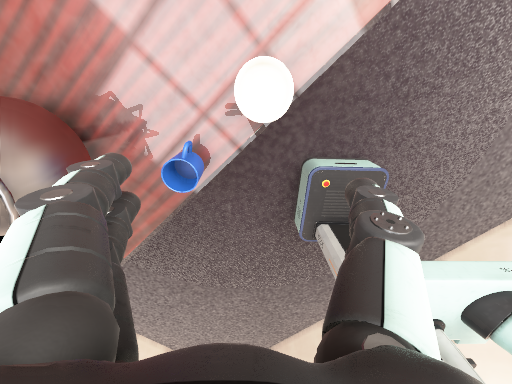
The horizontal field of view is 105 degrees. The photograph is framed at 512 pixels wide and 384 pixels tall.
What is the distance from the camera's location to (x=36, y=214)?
6.5 centimetres

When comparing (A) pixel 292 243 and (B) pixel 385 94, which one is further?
(A) pixel 292 243

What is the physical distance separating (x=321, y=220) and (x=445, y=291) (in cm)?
74.5

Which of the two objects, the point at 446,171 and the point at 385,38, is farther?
the point at 446,171

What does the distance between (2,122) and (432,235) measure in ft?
8.10

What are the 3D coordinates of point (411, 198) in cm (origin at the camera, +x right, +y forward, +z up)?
(121.3, 154.6, -5.1)

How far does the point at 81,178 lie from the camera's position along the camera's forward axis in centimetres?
9.4

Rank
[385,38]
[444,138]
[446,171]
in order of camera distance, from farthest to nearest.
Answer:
[446,171]
[444,138]
[385,38]

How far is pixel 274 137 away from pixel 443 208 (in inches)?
59.07

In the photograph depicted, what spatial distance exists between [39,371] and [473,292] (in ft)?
2.94

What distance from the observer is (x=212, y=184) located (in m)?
1.44

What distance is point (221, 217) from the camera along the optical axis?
1571 mm

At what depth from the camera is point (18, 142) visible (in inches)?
15.09

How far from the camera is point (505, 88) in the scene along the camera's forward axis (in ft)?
4.00

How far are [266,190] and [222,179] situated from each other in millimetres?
333

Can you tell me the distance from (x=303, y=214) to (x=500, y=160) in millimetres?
1510

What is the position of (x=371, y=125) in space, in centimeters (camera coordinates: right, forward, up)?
(75.3, 129.3, 43.4)

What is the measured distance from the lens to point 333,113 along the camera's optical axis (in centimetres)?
125.3

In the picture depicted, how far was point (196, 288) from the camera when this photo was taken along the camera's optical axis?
1921 mm

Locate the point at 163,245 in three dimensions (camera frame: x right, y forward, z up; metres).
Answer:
(-0.782, 1.677, -0.452)

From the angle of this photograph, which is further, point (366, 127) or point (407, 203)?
point (407, 203)

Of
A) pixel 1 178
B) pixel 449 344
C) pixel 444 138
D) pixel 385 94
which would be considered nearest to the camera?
pixel 1 178

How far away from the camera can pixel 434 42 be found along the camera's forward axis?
110.5 centimetres
